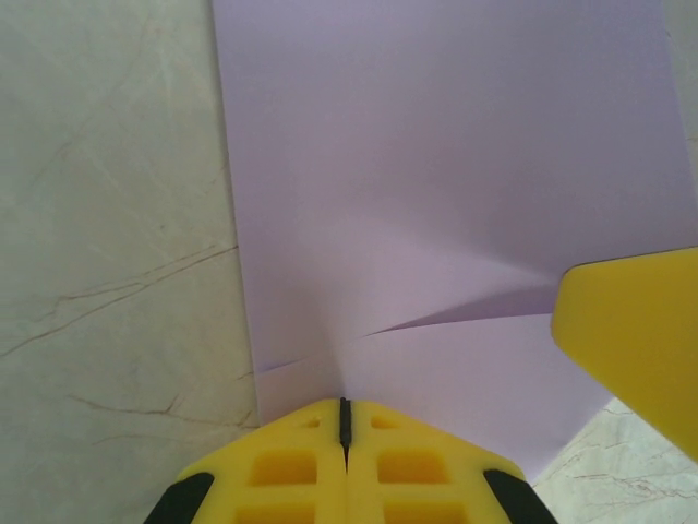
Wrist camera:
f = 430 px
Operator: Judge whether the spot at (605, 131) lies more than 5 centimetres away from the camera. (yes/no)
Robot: Yes.
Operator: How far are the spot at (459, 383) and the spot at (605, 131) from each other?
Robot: The spot at (605, 131) lies at a distance from the spot at (459, 383) of about 7.6 centimetres.
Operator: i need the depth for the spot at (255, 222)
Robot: The depth of the spot at (255, 222) is 7.9 centimetres.
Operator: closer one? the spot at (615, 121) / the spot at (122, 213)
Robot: Between the spot at (122, 213) and the spot at (615, 121), the nearer to the camera turns out to be the spot at (122, 213).
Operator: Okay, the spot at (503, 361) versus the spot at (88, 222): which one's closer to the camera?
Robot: Of the spot at (503, 361) and the spot at (88, 222), the one in front from the camera's view is the spot at (88, 222).
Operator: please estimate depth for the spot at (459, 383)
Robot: The spot at (459, 383) lies at roughly 10.8 centimetres from the camera.
